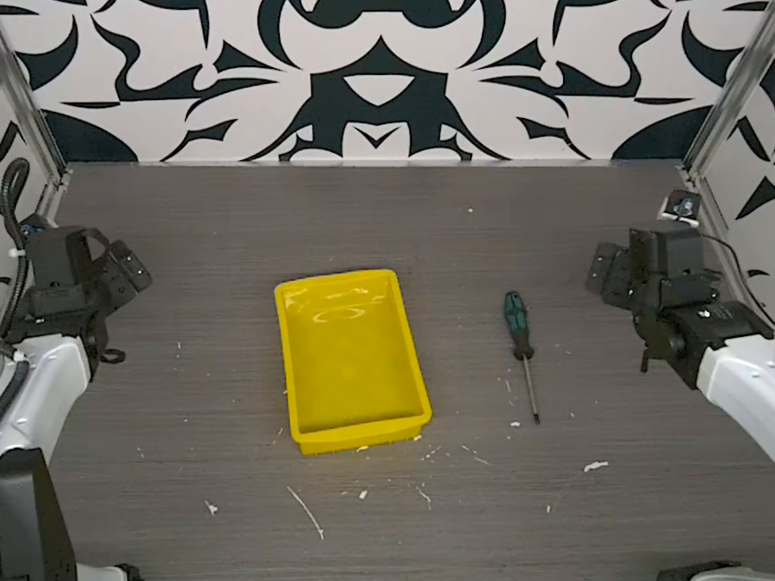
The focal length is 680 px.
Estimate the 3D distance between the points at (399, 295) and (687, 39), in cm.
63.0
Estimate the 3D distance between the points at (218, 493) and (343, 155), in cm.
64.4
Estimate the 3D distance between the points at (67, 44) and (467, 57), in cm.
64.7
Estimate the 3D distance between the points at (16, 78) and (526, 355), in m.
0.92
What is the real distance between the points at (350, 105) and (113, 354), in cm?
61.1
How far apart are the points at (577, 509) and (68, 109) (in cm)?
101.9
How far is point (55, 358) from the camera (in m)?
0.58
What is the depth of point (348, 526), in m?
0.84
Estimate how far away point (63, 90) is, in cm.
115.7
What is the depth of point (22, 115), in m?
1.18
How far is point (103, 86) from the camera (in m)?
1.16
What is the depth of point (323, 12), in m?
1.05
